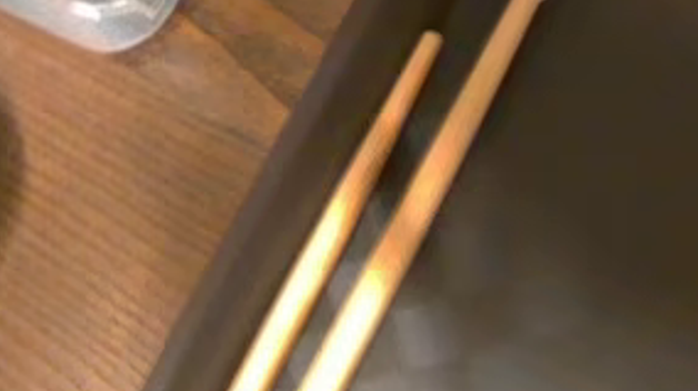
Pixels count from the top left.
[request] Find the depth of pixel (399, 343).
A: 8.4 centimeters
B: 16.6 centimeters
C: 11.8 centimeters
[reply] B
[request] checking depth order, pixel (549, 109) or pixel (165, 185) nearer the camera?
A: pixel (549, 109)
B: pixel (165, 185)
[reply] A
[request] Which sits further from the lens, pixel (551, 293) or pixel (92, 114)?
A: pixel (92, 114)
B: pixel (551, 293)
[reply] A
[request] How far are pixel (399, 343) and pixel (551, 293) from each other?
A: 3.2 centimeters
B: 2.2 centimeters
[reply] A
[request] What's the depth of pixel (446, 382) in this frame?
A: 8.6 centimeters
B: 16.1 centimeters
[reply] B
